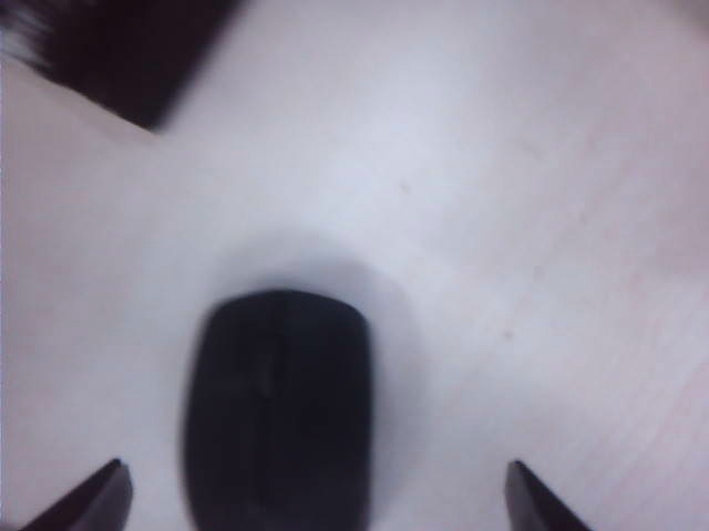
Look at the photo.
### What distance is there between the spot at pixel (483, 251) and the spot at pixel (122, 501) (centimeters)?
Estimated: 13 centimeters.

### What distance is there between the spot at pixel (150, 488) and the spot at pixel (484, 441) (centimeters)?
Estimated: 13 centimeters.

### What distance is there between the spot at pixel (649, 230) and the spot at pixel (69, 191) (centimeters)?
Estimated: 21 centimeters.

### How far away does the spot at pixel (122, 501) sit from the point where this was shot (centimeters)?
About 9 centimeters from the camera.

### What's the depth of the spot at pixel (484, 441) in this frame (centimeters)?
Close to 17 centimeters.

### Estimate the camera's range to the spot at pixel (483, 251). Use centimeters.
Maybe 17 centimeters.

